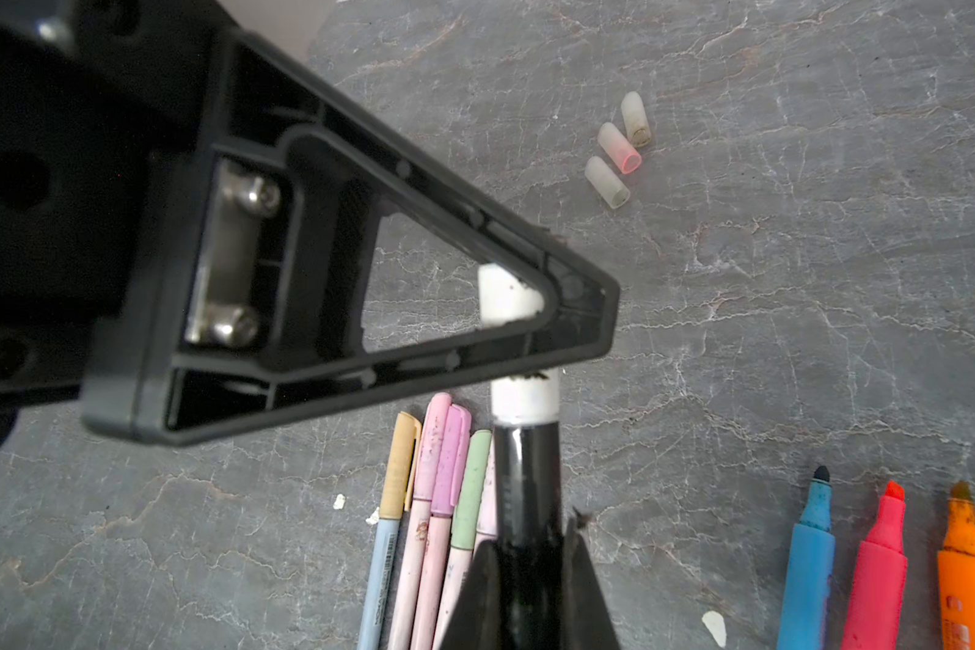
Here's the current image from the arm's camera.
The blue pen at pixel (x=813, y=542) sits 143 mm from the gripper's fingertips.
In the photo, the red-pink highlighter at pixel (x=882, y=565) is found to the right of the gripper.
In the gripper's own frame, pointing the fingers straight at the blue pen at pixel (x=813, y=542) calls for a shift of 118 mm to the right and 60 mm down.
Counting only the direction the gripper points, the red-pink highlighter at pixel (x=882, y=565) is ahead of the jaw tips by 44 mm.
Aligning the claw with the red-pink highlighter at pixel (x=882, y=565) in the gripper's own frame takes 138 mm to the right and 59 mm down.
